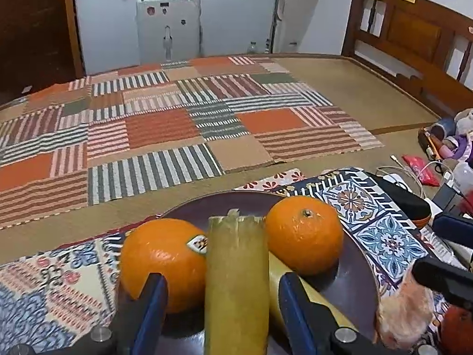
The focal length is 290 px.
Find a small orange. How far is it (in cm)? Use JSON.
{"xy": [303, 227], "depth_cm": 19.9}
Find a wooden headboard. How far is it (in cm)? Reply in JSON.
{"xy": [423, 34], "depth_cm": 92.0}
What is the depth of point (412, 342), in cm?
15.9
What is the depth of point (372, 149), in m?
0.728
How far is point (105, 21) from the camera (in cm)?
150.4
